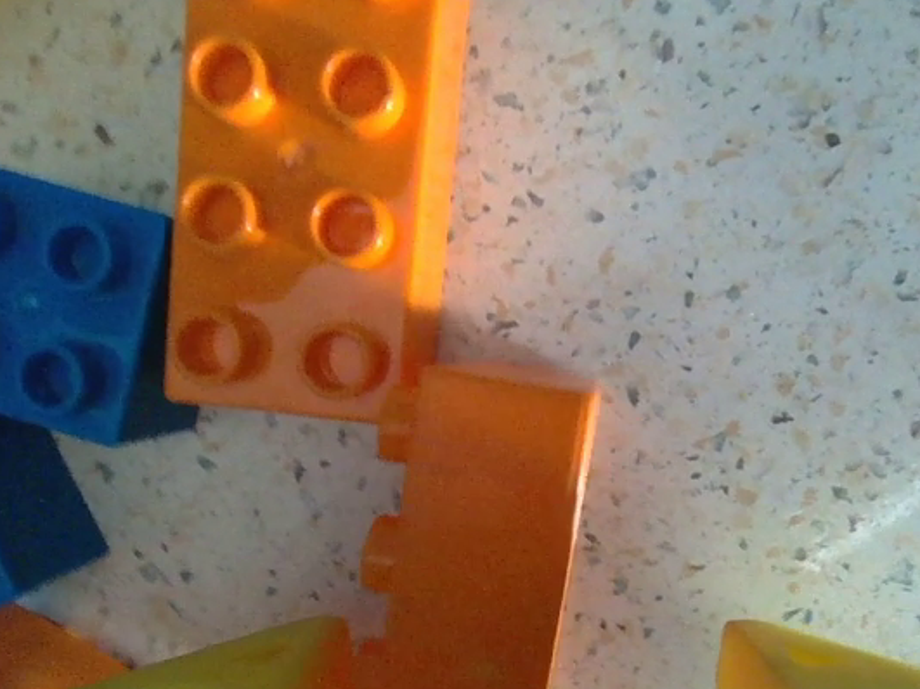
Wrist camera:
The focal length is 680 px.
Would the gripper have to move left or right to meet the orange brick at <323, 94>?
Relative to the end effector, the orange brick at <323, 94> falls on the left.

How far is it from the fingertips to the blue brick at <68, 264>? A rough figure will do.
The distance from the fingertips to the blue brick at <68, 264> is 0.08 m.

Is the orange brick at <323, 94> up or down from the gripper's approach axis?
To aim directly at the orange brick at <323, 94>, the end effector must shift, in its own frame, up.

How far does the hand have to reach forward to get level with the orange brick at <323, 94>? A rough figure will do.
The remaining forward travel before the fingers are even with the orange brick at <323, 94> is 0.02 m.

